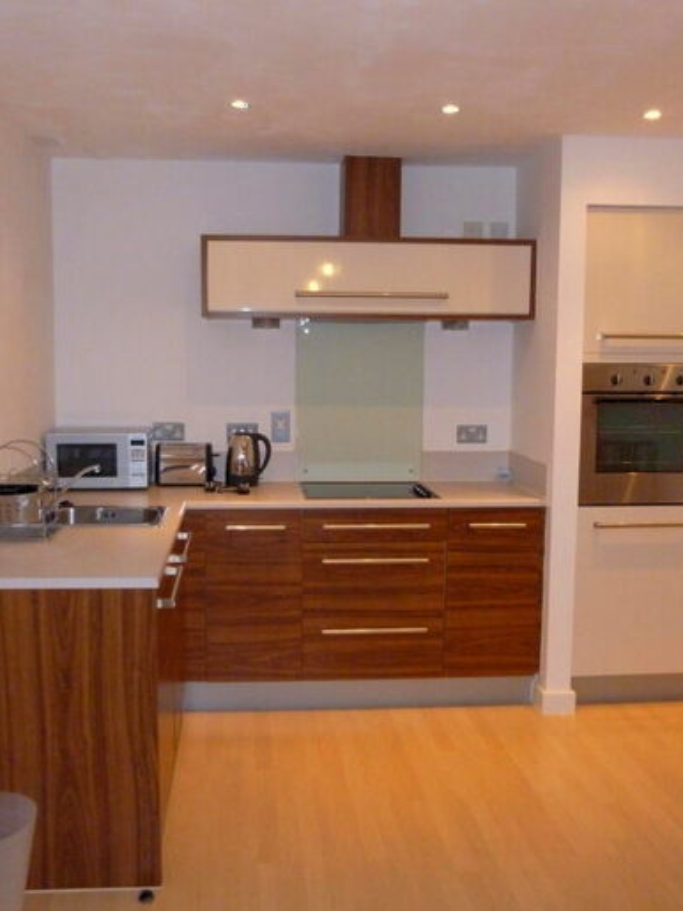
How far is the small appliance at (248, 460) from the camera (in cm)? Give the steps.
Endpoints: (247, 431), (247, 489)
True span: about 26.5 cm
Apparent span = 489 - 431 = 58 px
Focal length: about 890 px
Depth = focal length * true span / apparent span = 890 * 26.5 / 58 = 406.6 cm
